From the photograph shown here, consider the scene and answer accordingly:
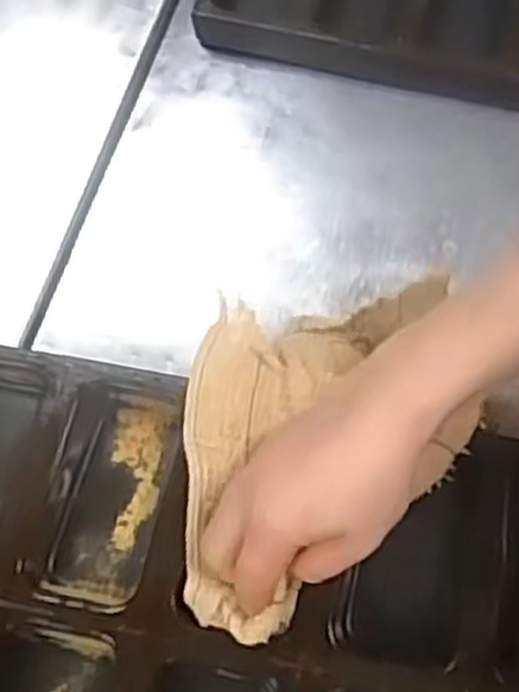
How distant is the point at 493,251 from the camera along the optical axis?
61.5 cm

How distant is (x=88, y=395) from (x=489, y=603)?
25.6 centimetres

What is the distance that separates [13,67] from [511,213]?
408 mm

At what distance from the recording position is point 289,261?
2.093 feet

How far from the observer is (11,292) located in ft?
2.136

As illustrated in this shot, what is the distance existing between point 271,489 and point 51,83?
0.423 metres

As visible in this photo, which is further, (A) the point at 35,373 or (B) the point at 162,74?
(B) the point at 162,74

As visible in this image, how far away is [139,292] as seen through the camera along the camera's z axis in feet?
2.116

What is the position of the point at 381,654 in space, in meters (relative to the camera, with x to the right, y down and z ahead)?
(0.065, 0.156, 0.466)

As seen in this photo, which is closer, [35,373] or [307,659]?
[307,659]

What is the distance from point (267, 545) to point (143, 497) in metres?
0.122

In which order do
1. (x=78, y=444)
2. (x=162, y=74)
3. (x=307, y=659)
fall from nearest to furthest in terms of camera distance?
(x=307, y=659), (x=78, y=444), (x=162, y=74)

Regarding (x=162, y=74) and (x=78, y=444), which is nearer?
(x=78, y=444)

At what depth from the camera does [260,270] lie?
25.17 inches

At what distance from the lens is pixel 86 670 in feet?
1.666

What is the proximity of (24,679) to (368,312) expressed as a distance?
11.00 inches

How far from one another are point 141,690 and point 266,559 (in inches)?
4.42

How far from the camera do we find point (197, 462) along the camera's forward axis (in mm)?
495

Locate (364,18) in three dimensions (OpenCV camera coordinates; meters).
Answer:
(0.087, -0.274, 0.702)

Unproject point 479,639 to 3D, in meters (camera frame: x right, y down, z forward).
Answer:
(0.117, 0.152, 0.468)

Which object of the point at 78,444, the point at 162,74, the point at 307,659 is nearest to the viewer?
the point at 307,659

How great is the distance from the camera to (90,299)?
2.122 feet

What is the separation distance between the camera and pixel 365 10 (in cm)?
70.2
